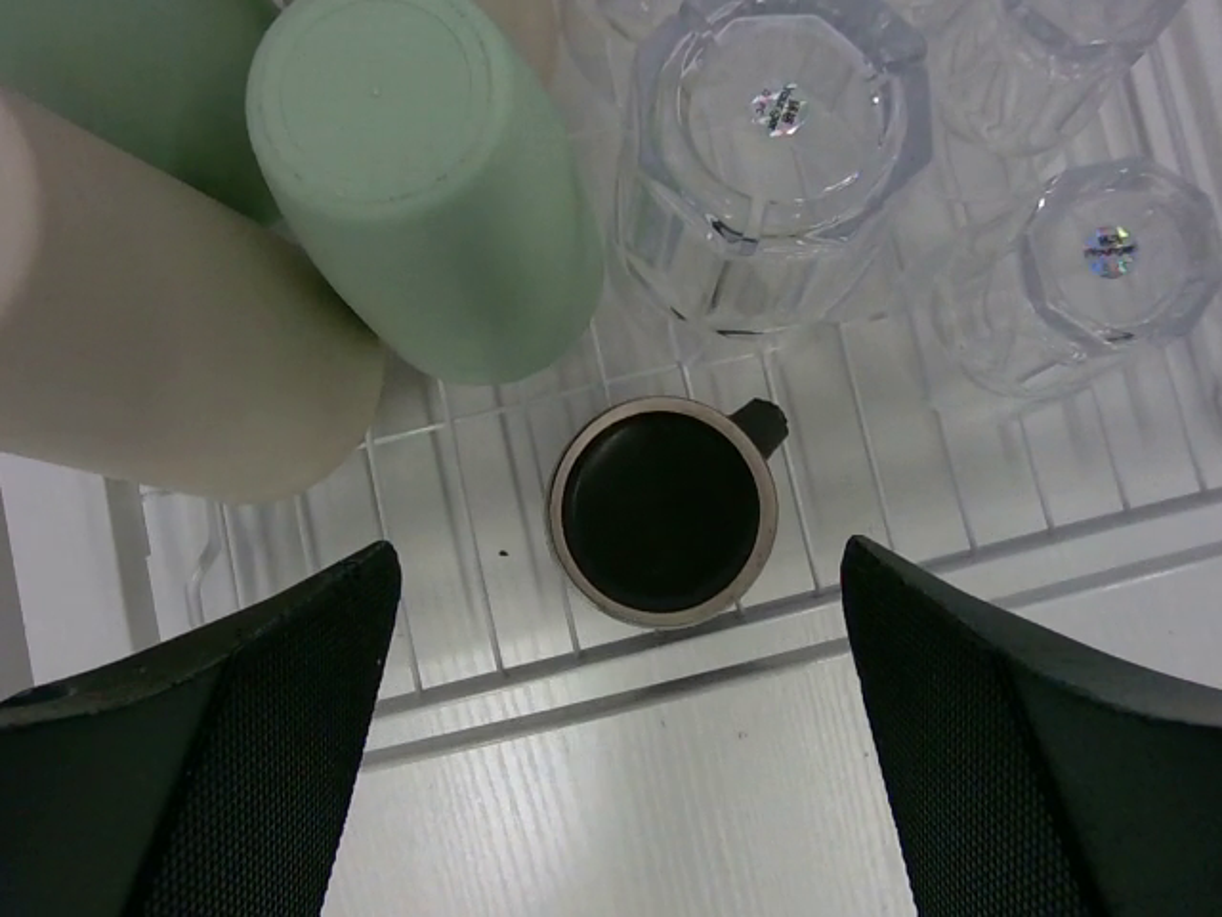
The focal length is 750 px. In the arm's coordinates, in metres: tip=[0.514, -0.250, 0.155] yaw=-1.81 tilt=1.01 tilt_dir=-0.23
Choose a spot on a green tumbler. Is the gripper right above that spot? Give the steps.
Green tumbler: at (430, 182)
Spot straight below the gripper: (614, 555)
Gap right in the image ≈ -0.036 m
Gap up in the image ≈ 0.072 m
Image right, in the arm's axes = (cos(yaw), sin(yaw)) = (cos(-1.81), sin(-1.81)) = (-0.237, -0.972)
Image up, in the arm's axes = (-sin(yaw), cos(yaw)) = (0.972, -0.237)
Move = gap right * image right + gap up * image up = -0.036 * (-0.237, -0.972) + 0.072 * (0.972, -0.237) = (0.079, 0.018) m
New position = tip + move = (0.514, -0.250) + (0.079, 0.018) = (0.593, -0.232) m
Distance to move = sqrt(0.079^2 + 0.018^2) = 0.081 m
Lined up (within 0.02 m)? 0.081 >= 0.02, so no
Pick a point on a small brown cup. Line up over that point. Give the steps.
Small brown cup: at (663, 511)
Spot straight below the gripper: (614, 555)
Gap right in the image ≈ 0.011 m
Gap up in the image ≈ 0.010 m
Image right, in the arm's axes = (cos(yaw), sin(yaw)) = (cos(-1.81), sin(-1.81)) = (-0.237, -0.972)
Image up, in the arm's axes = (-sin(yaw), cos(yaw)) = (0.972, -0.237)
Move = gap right * image right + gap up * image up = 0.011 * (-0.237, -0.972) + 0.010 * (0.972, -0.237) = (0.007, -0.013) m
New position = tip + move = (0.514, -0.250) + (0.007, -0.013) = (0.521, -0.263) m
Distance to move = sqrt(0.007^2 + (-0.013)^2) = 0.015 m
Lined up already (within 0.02 m)? 0.015 < 0.02, so yes
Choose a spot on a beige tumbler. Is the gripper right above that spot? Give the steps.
Beige tumbler: at (153, 344)
Spot straight below the gripper: (614, 555)
Gap right in the image ≈ -0.090 m
Gap up in the image ≈ 0.041 m
Image right, in the arm's axes = (cos(yaw), sin(yaw)) = (cos(-1.81), sin(-1.81)) = (-0.237, -0.972)
Image up, in the arm's axes = (-sin(yaw), cos(yaw)) = (0.972, -0.237)
Move = gap right * image right + gap up * image up = -0.090 * (-0.237, -0.972) + 0.041 * (0.972, -0.237) = (0.061, 0.078) m
New position = tip + move = (0.514, -0.250) + (0.061, 0.078) = (0.575, -0.172) m
Distance to move = sqrt(0.061^2 + 0.078^2) = 0.099 m
Lined up (within 0.02 m)? 0.099 >= 0.02, so no
